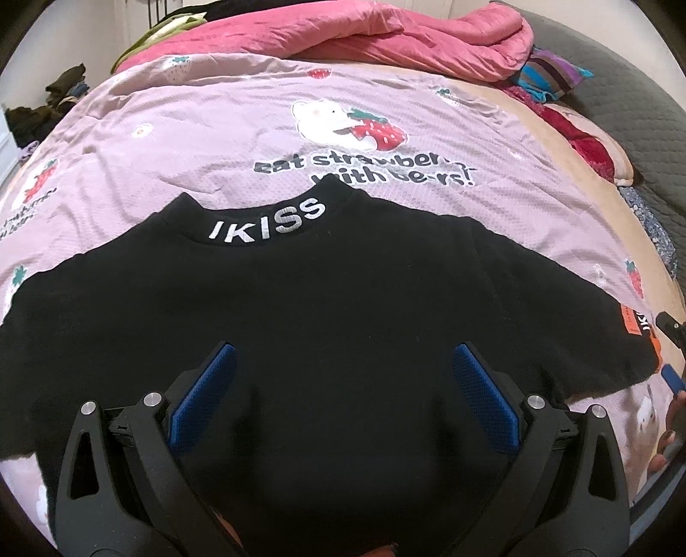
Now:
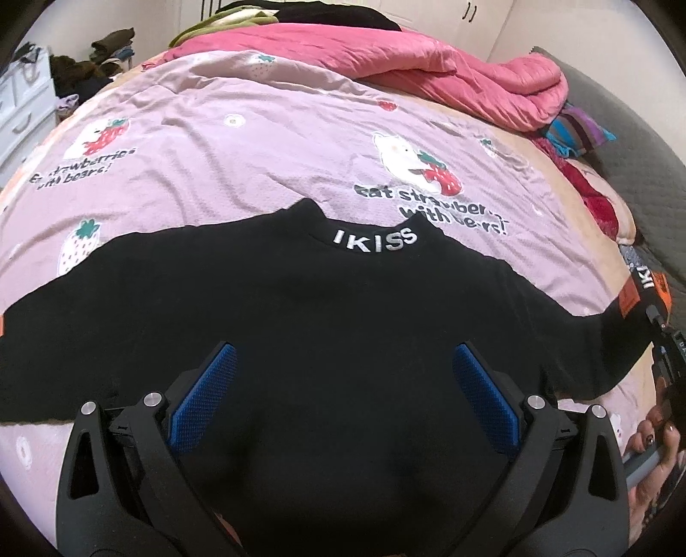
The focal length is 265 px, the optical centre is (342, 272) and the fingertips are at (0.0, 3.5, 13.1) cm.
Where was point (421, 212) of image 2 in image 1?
[338, 175]
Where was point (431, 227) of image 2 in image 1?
[349, 190]
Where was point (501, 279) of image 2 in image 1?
[467, 243]
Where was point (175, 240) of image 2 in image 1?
[66, 272]
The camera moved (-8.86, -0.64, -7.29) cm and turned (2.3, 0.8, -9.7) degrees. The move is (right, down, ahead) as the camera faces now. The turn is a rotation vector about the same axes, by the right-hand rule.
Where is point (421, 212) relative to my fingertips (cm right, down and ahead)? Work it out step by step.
Same point in image 1: (338, 175)
Lens distortion: small
Corrected for the turn = (338, 175) rotated by (-2.3, -0.8, 9.7) degrees = (350, 187)
Parallax in x = 350 - 421 = -71 px
Pixels from centre = 350 - 342 = 8 px
Depth = (focal length * move right - pixels from centre * move ahead) / parallax = (265 * (-8.86) - 8 * (-7.29)) / (-71) = (-2347.9 - (-58.32)) / (-71) = -2289.58 / (-71) = 32.2 cm
Right of the camera: about 10.1 cm
Down from the camera: about -7.7 cm
Offset = (right, down, depth) - fingertips = (10.1, -7.7, 32.2) - (0.0, 3.5, 13.1) = (10.1, -11.2, 19.1) cm
Between the fingers? no
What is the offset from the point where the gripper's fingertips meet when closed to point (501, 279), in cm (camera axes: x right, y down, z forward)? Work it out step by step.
Same point in image 1: (467, 243)
Lens distortion: too large to triangulate
Depth by eye: about 27.3 cm
Right of the camera: about 18.8 cm
Down from the camera: about 0.8 cm
Offset = (right, down, depth) - fingertips = (18.8, 0.8, 27.3) - (0.0, 3.5, 13.1) = (18.8, -2.7, 14.2) cm
Between the fingers? no
